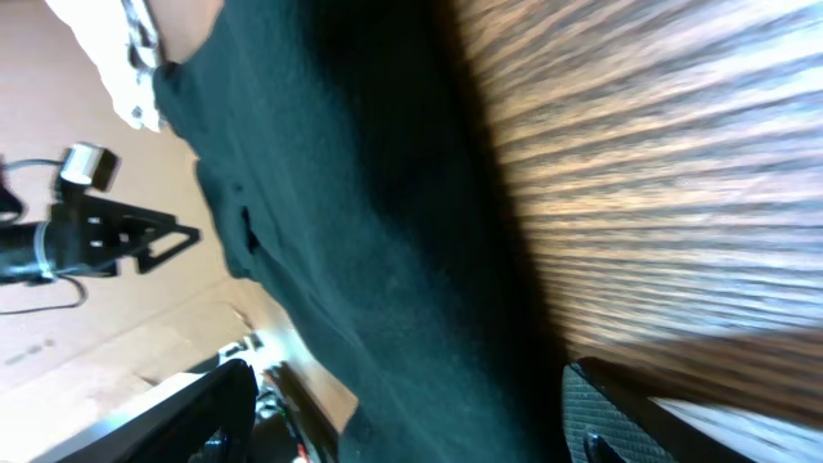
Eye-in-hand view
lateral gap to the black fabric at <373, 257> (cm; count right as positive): -0.8
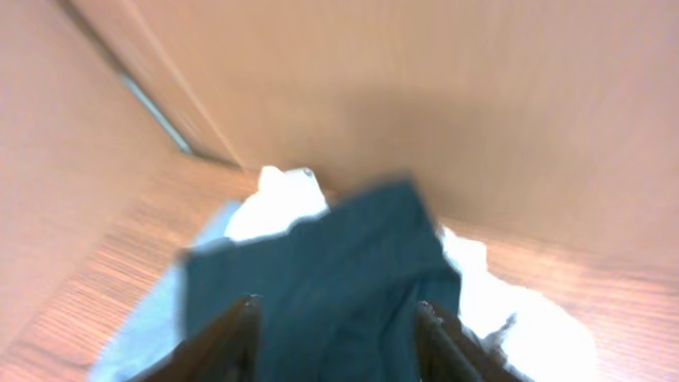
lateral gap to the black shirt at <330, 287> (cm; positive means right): -0.5
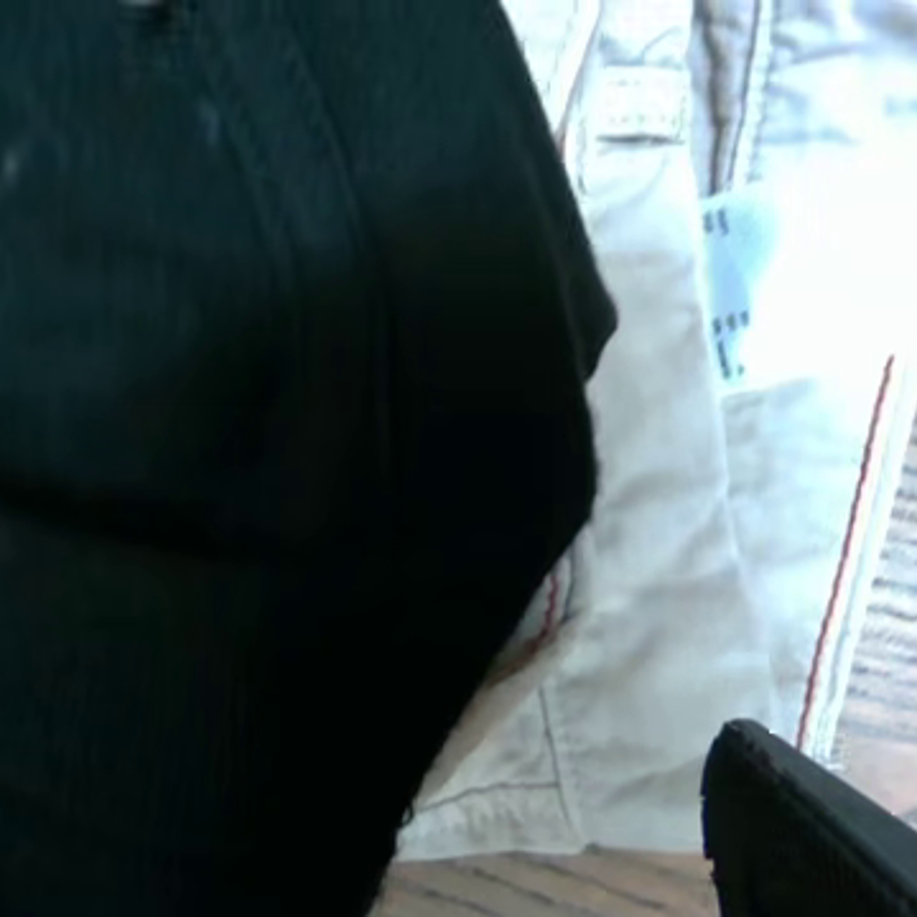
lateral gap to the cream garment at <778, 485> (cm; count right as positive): 6.2
